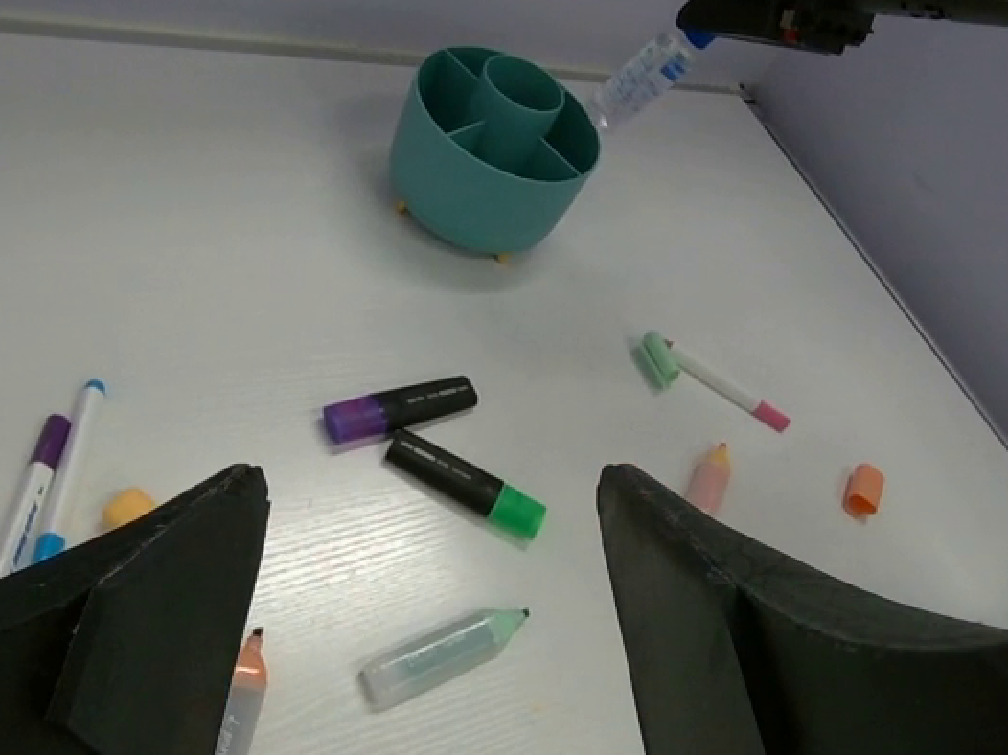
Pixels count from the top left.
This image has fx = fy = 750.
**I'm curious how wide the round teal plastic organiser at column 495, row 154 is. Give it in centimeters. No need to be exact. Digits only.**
14

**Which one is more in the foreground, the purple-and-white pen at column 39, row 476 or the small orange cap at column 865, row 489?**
purple-and-white pen

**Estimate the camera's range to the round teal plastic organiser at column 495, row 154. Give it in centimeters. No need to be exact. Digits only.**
54

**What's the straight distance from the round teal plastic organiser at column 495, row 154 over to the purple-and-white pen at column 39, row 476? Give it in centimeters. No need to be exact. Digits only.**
36

